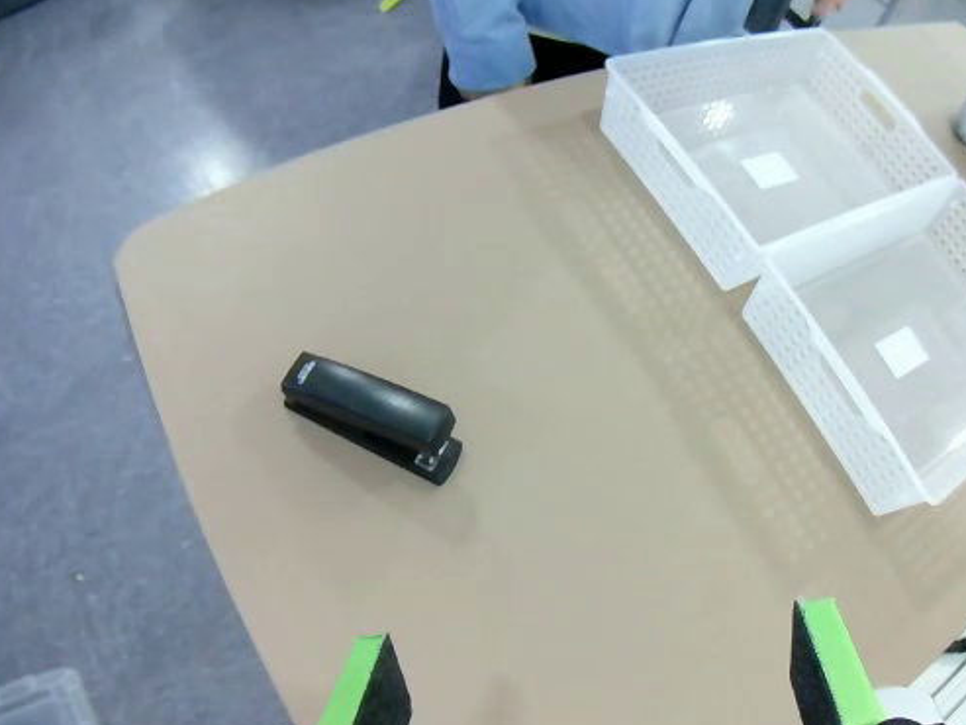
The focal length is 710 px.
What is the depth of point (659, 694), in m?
0.430
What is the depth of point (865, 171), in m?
0.642
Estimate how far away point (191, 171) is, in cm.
159.5
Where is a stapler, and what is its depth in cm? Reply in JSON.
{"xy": [373, 418], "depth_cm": 40.7}
